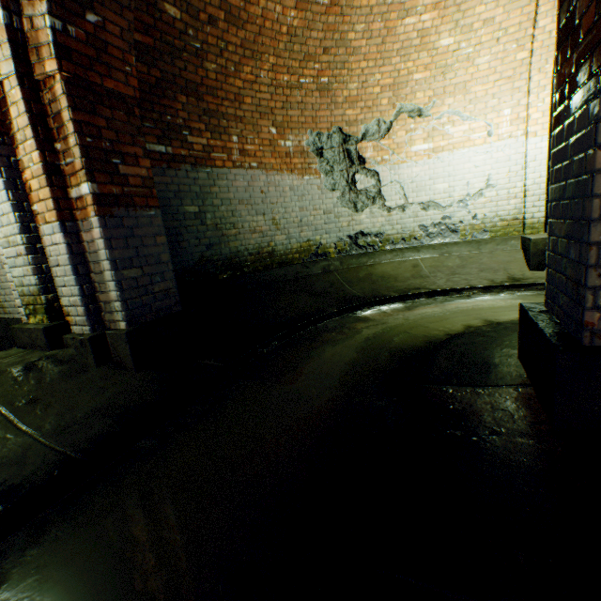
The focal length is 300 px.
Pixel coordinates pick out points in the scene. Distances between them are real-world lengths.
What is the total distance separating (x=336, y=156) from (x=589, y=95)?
4.75 meters

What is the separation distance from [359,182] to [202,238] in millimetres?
3204

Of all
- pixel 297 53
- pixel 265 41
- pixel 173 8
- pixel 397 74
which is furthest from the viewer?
pixel 397 74

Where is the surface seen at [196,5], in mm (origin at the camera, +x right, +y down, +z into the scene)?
(-1246, -3547, 3609)

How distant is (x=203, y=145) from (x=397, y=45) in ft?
11.7

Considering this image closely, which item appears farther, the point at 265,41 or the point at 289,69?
the point at 289,69

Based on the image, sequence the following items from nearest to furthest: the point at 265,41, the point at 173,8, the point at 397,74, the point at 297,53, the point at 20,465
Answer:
the point at 20,465
the point at 173,8
the point at 265,41
the point at 297,53
the point at 397,74

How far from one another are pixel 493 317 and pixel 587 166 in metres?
2.59

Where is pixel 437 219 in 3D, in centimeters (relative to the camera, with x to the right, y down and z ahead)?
(265, -158, 584)

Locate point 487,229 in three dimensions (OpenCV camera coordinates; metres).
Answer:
(3.51, -1.33, 5.64)

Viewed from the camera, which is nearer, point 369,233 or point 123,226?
point 123,226

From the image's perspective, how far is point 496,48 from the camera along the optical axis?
475 cm

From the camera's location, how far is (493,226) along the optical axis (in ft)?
18.4

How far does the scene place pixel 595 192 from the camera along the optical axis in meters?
1.19

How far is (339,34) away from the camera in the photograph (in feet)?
15.2

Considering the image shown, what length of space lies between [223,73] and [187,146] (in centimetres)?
119

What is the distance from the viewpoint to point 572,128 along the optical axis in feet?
4.58

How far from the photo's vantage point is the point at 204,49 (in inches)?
155

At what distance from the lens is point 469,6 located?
14.6 feet

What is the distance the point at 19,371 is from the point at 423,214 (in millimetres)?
6213

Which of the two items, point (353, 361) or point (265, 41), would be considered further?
point (265, 41)

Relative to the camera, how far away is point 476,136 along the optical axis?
5.32 meters

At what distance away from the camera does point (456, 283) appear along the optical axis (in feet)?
16.0
